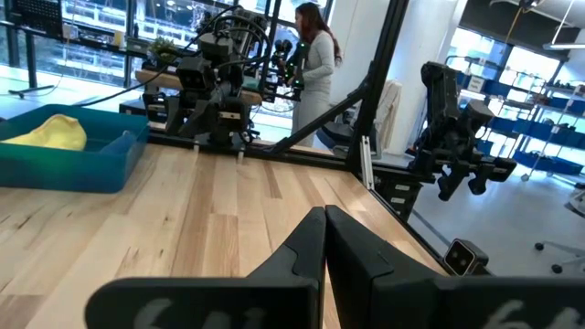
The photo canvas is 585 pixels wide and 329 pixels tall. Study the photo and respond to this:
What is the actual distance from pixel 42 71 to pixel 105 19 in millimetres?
1005

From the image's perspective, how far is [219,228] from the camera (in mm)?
436

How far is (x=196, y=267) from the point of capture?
348 millimetres

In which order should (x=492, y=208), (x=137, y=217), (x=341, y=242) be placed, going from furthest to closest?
(x=492, y=208)
(x=137, y=217)
(x=341, y=242)

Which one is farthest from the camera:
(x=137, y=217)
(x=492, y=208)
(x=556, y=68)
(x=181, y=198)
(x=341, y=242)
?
(x=556, y=68)

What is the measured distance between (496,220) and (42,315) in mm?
3778

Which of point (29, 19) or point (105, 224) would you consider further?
point (29, 19)

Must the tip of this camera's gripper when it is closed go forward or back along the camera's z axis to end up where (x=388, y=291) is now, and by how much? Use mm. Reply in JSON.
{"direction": "back", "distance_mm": 59}

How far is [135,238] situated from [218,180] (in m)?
0.228

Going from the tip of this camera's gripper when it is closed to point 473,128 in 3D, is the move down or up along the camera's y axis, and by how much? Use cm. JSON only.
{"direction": "up", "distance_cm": 11.8}

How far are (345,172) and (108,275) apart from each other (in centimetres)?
62.6

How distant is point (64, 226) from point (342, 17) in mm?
3730

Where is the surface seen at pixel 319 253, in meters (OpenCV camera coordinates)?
(0.006, 0.020, 0.069)

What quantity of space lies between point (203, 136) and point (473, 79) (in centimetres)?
486.0

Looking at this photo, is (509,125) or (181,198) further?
(509,125)

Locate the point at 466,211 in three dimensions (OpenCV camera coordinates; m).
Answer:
(1.872, 0.481, 3.214)

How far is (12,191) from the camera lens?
40.2 centimetres

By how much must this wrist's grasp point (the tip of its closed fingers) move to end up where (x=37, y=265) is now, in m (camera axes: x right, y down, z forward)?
(-0.273, 0.080, 0.188)

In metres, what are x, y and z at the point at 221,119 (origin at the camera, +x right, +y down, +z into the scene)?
(-0.132, -0.087, 0.531)

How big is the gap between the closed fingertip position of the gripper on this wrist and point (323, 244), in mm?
35

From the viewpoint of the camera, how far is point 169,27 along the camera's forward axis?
11.249ft

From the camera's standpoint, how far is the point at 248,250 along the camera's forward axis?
400mm

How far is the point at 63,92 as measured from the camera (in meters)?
3.352

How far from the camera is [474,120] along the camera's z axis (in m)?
0.737

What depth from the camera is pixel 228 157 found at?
0.722 m

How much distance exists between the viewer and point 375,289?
0.056 m

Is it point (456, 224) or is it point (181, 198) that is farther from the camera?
point (456, 224)
